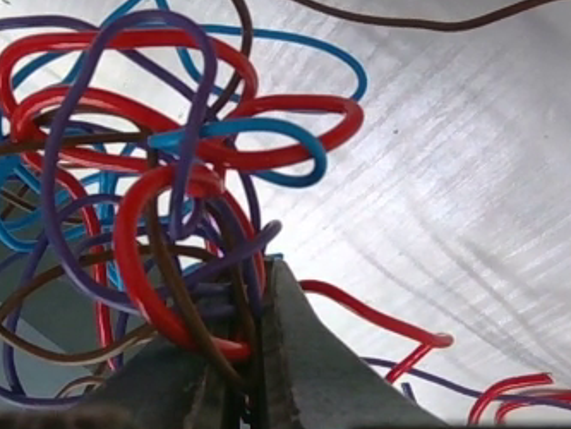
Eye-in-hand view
Prompt: Is the point at <443, 345> set back farther from the camera than the point at <472, 203>? True or false?
Response: True.

Prompt: What distance is the point at <405, 162> from the camera at? (in cm) Tell me briefly.
Response: The camera is 19.0 centimeters from the point at <405, 162>.

Prompt: Is the camera closer to the point at <486, 21> than to the point at <314, 83>? True or false?
Response: True.

Prompt: depth of the point at <210, 189>
(in cm) Tell me briefly.
Response: It's 11.5 centimeters away.

Prompt: Depth of the point at <448, 254> from the viewer? (in cm) Tell me briefly.
Response: Approximately 20.6 centimeters.

